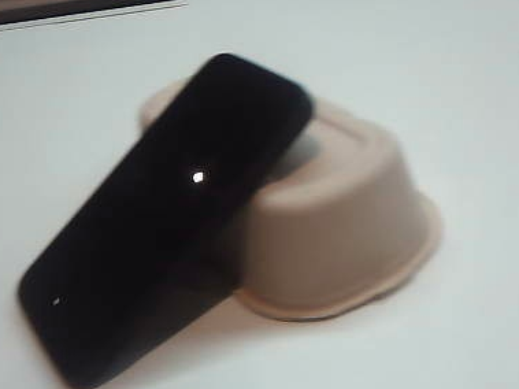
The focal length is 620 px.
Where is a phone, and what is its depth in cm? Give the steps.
Location: (102, 297)
Edges: (55, 363), (294, 83)
Size in the image = sqrt((294 - 55)^2 + (363 - 83)^2) = 368 px
Physical size ≈ 16.4 cm
Depth = focal length * physical size / size in the image = 620 * 16.4 / 368 = 27.6 cm
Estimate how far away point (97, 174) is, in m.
0.40
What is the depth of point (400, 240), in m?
0.29
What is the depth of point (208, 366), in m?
0.27
